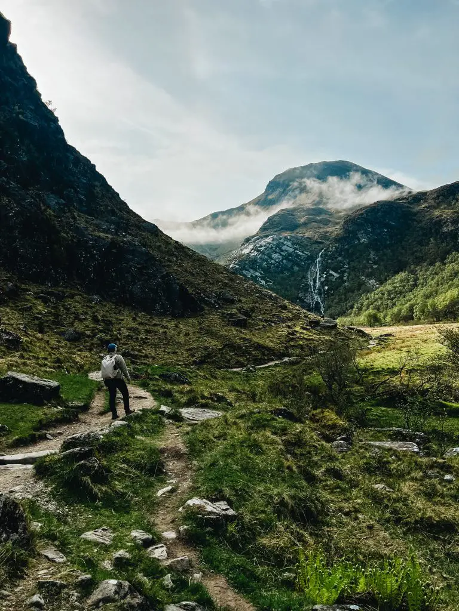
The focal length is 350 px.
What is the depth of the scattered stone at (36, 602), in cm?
524.6
